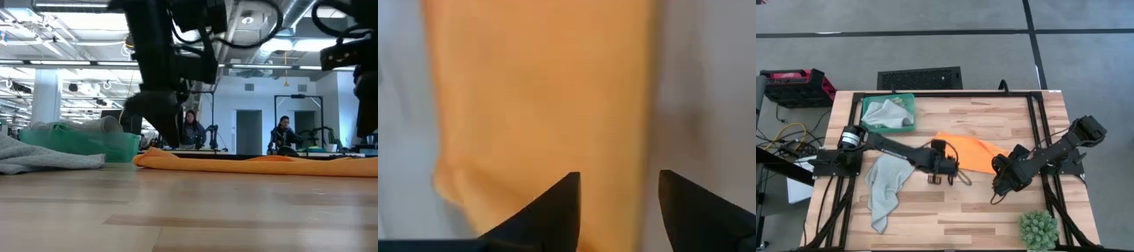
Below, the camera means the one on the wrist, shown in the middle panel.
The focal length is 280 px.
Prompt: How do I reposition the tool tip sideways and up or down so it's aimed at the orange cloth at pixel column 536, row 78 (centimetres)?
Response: left: 4.3, then up: 2.9

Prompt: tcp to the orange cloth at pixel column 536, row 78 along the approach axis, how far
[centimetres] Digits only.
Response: 7.1

